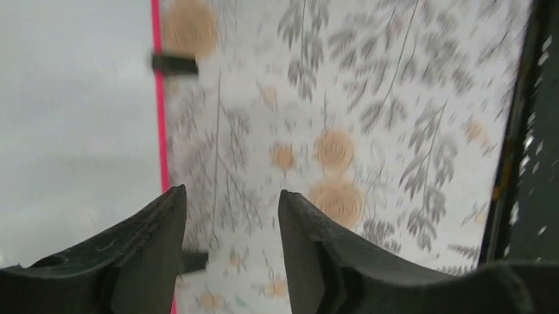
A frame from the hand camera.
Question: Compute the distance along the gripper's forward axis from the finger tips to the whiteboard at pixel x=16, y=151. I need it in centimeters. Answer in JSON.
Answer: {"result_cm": 9.8}

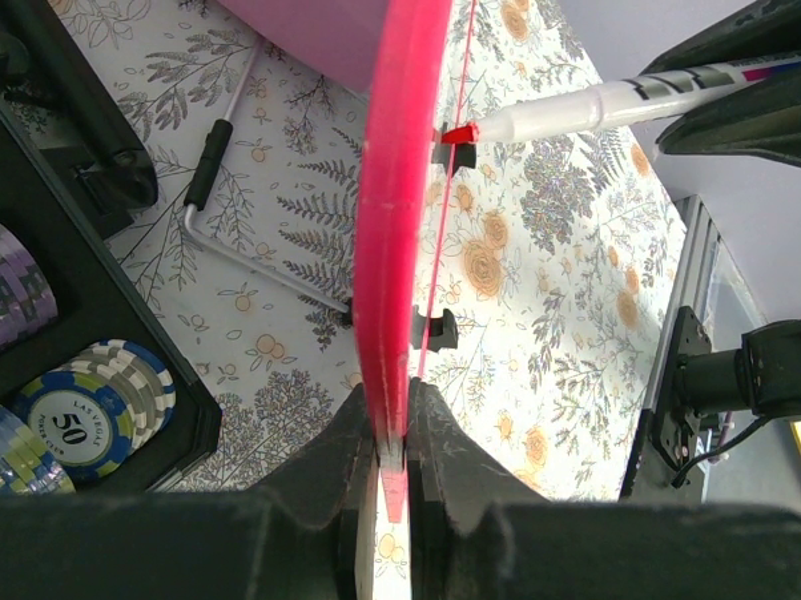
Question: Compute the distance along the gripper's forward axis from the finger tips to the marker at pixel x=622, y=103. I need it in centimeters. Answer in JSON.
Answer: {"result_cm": 3.5}

